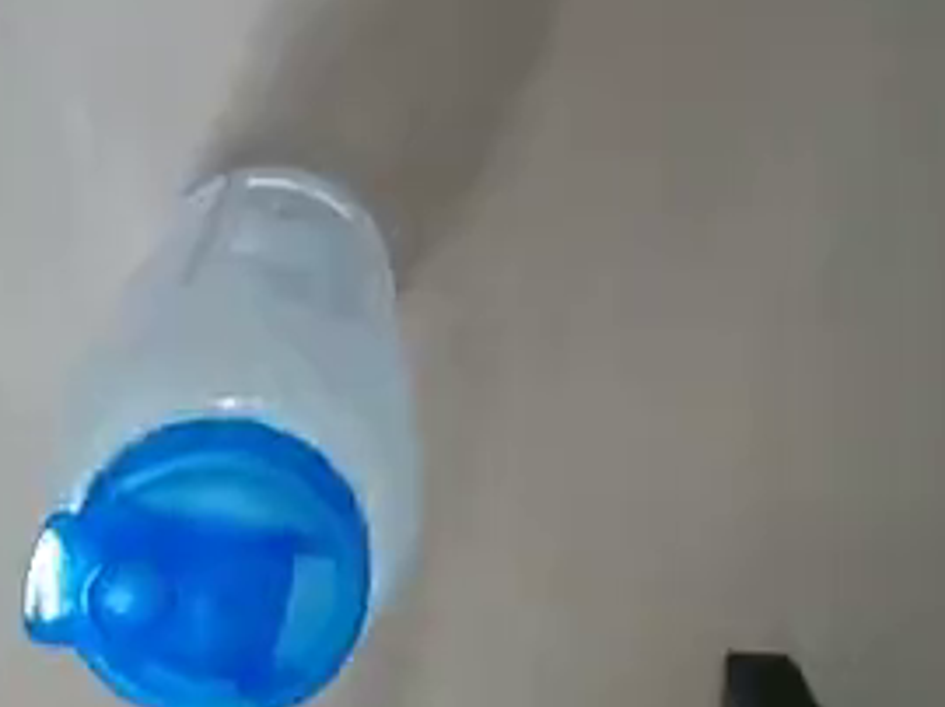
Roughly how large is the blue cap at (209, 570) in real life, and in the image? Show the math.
Actual span ≈ 6.1 cm
Endpoints: (127, 699), (293, 439)
Apparent span = √((293 - 127)² + (699 - 439)²) = 308 px
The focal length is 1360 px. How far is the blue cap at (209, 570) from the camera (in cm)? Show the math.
Depth = focal length × actual span / apparent span = 1360 × 6.1 / 308 = 26.9 cm
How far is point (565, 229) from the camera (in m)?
0.501
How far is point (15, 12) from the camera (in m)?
0.471
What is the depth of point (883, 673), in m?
0.548
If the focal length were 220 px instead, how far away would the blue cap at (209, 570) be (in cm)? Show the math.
Depth = focal length × actual span / apparent span = 220 × 6.1 / 308 = 4.4 cm
